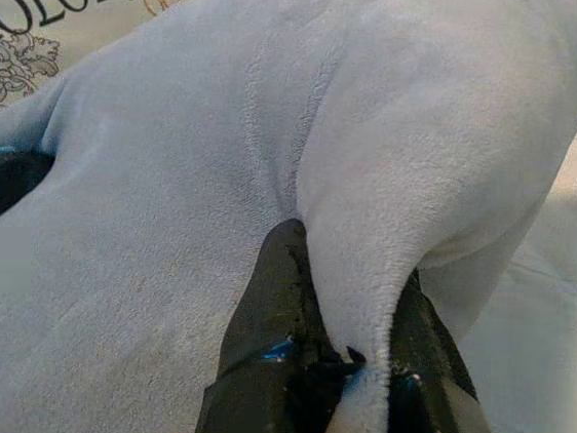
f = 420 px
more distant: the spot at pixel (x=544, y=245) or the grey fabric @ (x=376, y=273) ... spot at pixel (x=544, y=245)
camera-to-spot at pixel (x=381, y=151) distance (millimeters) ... 70
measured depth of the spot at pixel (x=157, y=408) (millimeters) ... 79
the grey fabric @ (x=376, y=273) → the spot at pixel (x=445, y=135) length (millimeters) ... 27
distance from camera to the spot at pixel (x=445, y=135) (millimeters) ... 69
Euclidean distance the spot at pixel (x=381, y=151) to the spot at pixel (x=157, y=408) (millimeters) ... 63
